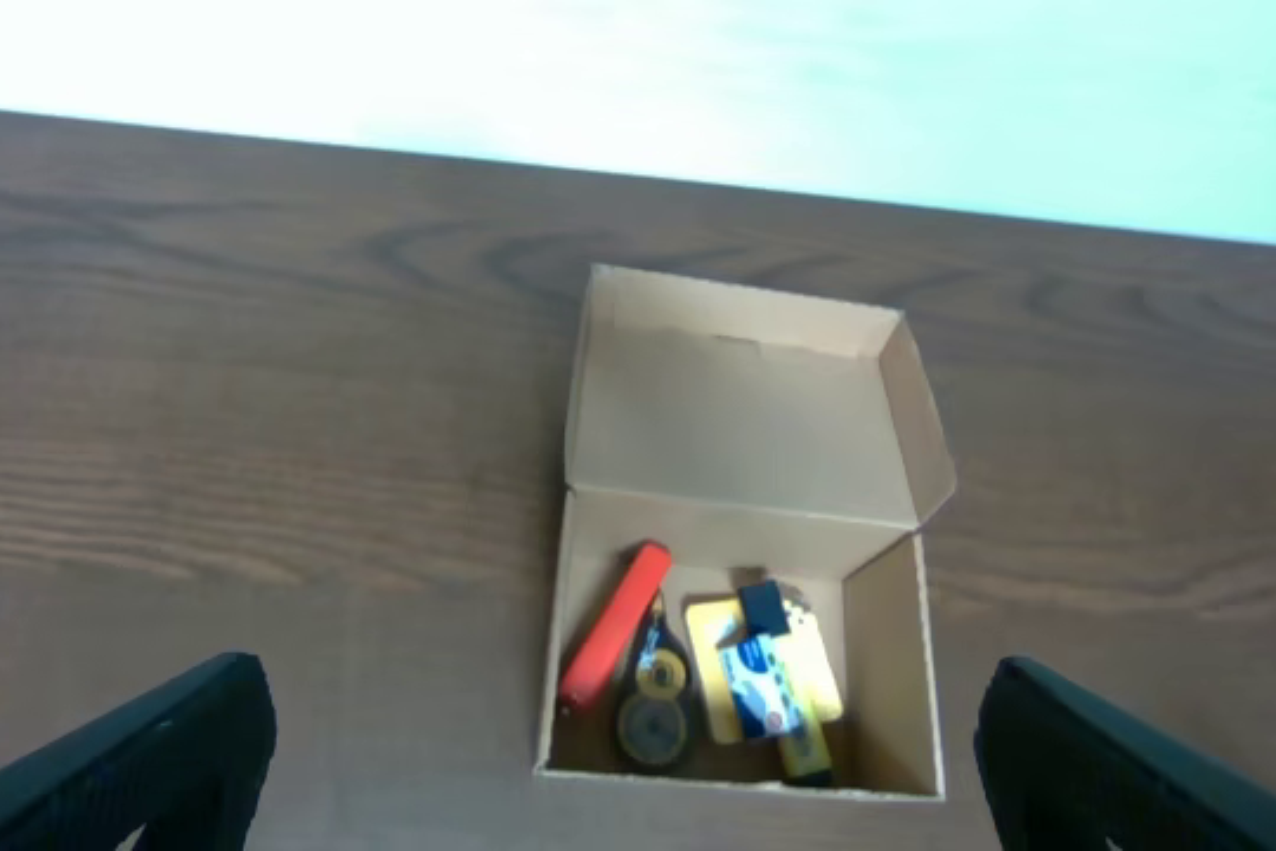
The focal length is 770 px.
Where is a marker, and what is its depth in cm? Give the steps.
Pixel: (615, 625)
Edge pixels: (568, 705), (663, 547)
Size in pixels = √((663 - 568)² + (705 - 547)²) = 184 px
True size ≈ 10.3 cm
Depth = focal length × true size / size in pixels = 770 × 10.3 / 184 = 43.1 cm
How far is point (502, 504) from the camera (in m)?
0.494
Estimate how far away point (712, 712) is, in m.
0.438
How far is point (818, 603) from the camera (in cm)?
49.2
